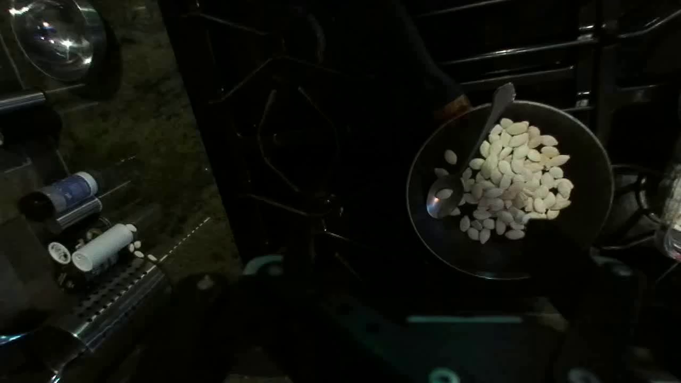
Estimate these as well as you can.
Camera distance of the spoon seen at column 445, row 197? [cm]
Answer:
45.3
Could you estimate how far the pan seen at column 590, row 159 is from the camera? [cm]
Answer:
39.0
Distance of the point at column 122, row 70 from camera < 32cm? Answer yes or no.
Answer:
No
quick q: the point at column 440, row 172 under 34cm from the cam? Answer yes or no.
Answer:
No
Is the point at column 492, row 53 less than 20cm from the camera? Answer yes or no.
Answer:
No
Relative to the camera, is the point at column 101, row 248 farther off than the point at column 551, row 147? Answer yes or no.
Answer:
Yes
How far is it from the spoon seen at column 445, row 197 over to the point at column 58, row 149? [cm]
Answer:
61.7
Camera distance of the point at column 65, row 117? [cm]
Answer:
60.9
